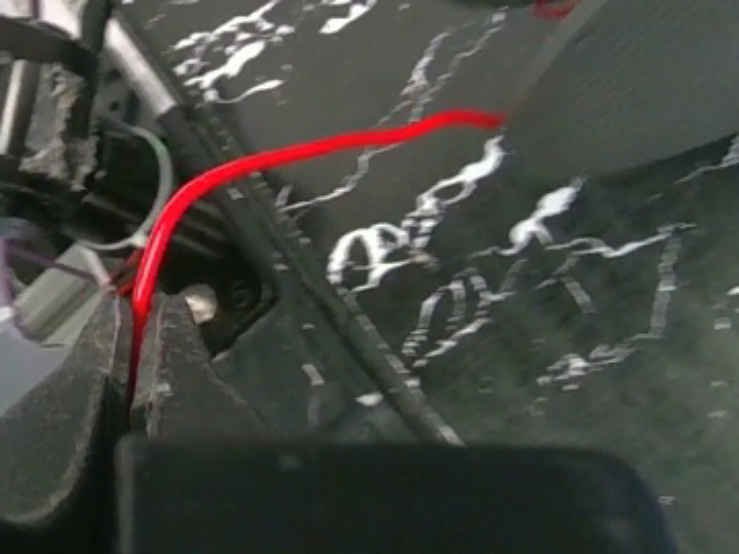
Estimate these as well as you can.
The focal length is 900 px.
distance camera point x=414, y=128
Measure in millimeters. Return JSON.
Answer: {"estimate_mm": 384}
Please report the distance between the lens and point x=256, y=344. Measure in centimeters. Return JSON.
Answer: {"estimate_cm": 41.2}
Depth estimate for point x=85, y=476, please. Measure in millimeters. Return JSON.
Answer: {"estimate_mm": 73}
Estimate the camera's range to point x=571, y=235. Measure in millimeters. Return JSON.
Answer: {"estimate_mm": 367}
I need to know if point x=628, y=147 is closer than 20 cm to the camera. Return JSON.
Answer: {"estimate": false}
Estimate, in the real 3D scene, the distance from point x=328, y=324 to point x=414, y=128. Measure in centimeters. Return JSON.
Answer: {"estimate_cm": 9.3}
